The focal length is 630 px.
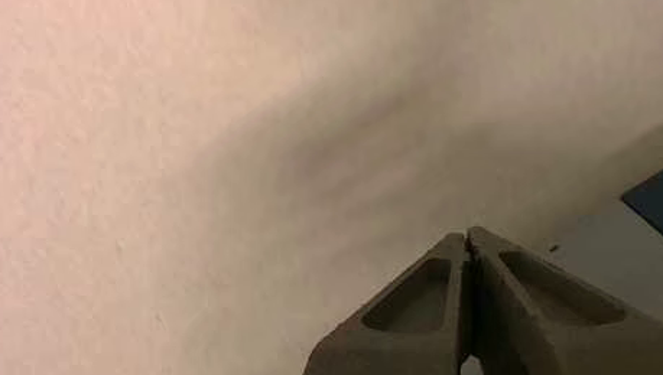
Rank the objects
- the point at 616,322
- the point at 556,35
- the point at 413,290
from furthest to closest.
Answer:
the point at 556,35 → the point at 413,290 → the point at 616,322

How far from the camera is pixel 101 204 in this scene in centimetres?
21.3

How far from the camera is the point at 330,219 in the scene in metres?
0.21

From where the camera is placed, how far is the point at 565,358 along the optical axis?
7.7cm

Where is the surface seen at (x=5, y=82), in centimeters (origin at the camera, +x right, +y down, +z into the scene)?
(-9.8, -3.3, 20.6)

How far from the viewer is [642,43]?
0.18 m

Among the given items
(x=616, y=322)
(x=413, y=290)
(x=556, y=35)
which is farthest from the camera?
(x=556, y=35)

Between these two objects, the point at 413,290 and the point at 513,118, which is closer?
the point at 413,290

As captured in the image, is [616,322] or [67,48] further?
[67,48]

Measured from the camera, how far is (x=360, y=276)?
0.21 metres

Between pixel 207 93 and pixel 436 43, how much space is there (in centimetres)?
7.2

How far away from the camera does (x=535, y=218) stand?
0.20m

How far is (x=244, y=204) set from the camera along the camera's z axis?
20.9 cm

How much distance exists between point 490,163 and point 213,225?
92 millimetres

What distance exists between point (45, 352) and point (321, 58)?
0.14 m

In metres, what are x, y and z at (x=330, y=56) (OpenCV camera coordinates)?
(0.000, -0.040, 0.192)

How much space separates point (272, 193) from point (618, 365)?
0.14 metres

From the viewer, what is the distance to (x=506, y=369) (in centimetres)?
10.8

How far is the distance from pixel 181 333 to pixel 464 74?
128mm

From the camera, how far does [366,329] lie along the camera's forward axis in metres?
0.09

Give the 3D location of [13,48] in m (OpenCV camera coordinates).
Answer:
(-0.095, -0.043, 0.203)

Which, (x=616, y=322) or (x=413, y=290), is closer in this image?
(x=616, y=322)

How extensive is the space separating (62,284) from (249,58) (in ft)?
0.32
